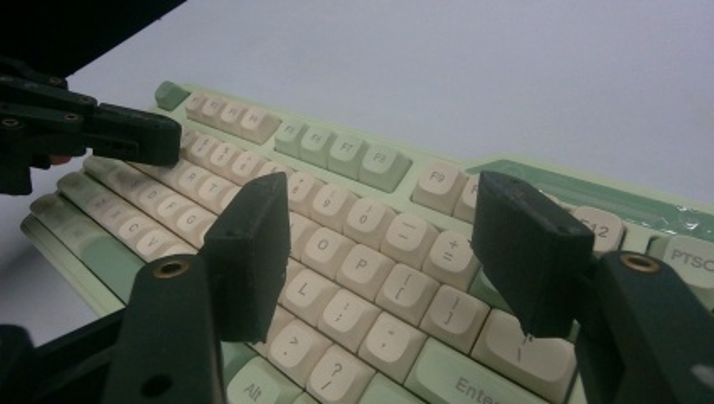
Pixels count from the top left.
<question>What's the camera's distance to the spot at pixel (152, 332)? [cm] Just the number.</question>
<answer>5.6</answer>
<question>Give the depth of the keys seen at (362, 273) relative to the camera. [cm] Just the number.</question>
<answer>13.8</answer>
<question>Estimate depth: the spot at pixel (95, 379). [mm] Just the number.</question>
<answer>61</answer>
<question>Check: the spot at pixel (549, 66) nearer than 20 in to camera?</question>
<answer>yes</answer>
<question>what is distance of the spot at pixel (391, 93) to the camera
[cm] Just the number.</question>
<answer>25.6</answer>
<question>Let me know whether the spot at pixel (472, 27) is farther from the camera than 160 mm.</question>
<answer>yes</answer>
